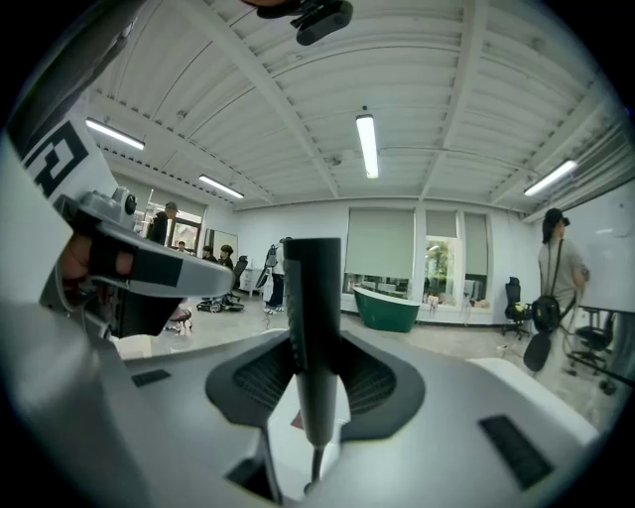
Find the real distance, not the image one, between pixel (420, 178) and pixel (256, 217).
roughly 15 feet
Find the real distance, not the image one, between pixel (395, 147) and pixel (184, 198).
roughly 18 feet
Find the real distance, not the image one, between pixel (190, 243) and pixel (383, 288).
roughly 18 feet
Give me the range from the camera to pixel (395, 147).
It's roughly 5 feet from the lens.
does pixel (190, 243) exceed 5 feet in distance from the camera
Yes or no?
Yes.
what is distance of pixel (184, 198) to the camera
Roughly 11 feet.
